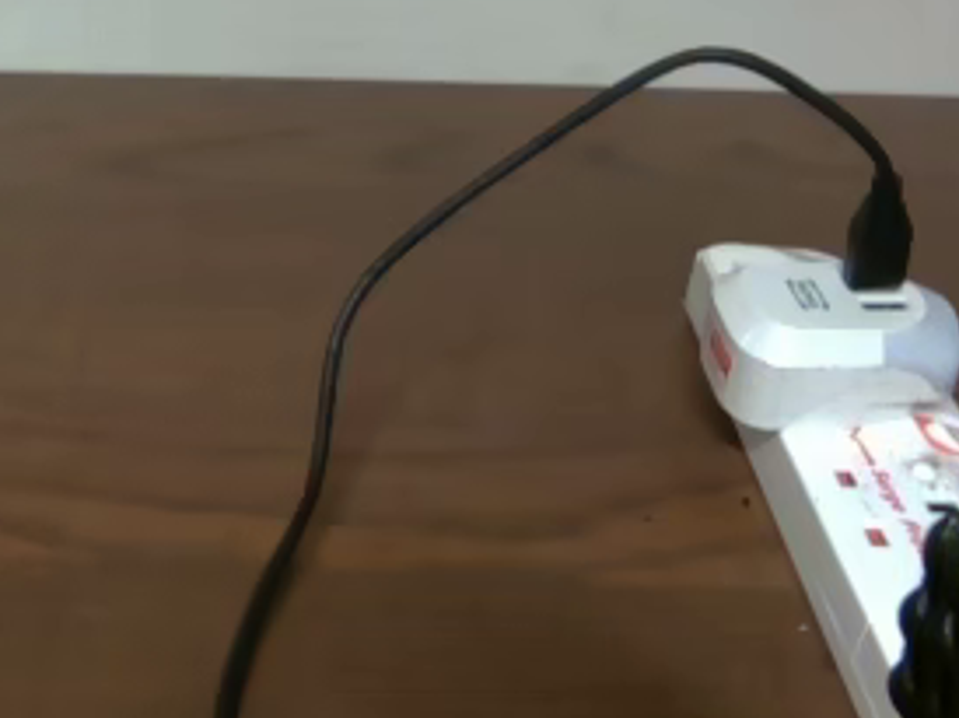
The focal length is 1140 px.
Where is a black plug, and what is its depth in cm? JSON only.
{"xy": [880, 236], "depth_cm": 33.2}
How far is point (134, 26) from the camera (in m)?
0.61
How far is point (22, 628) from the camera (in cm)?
30.1
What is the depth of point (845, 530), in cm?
28.8
